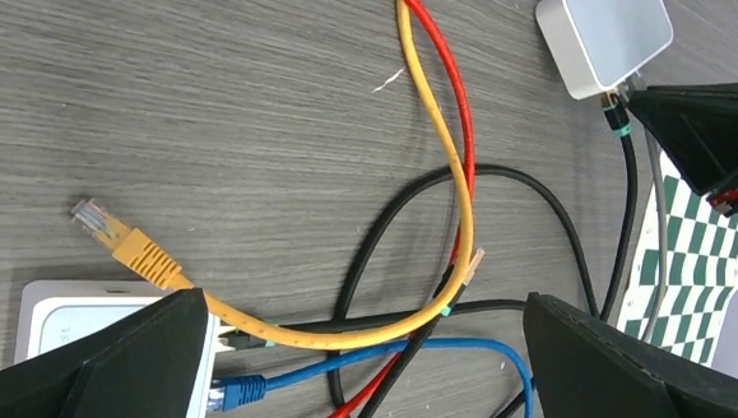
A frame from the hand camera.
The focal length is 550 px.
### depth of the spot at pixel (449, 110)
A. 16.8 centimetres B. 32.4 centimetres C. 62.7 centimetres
B. 32.4 centimetres

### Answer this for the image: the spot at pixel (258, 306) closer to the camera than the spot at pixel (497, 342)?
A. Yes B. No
A. Yes

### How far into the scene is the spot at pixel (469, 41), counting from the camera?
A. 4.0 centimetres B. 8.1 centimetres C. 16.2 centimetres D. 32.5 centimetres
D. 32.5 centimetres

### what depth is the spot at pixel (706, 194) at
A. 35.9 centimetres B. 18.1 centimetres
A. 35.9 centimetres

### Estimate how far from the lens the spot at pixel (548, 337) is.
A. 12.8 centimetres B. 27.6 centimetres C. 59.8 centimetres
A. 12.8 centimetres

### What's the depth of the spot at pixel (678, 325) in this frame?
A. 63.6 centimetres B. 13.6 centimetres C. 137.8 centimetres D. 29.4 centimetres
A. 63.6 centimetres

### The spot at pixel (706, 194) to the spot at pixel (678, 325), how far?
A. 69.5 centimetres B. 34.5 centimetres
B. 34.5 centimetres

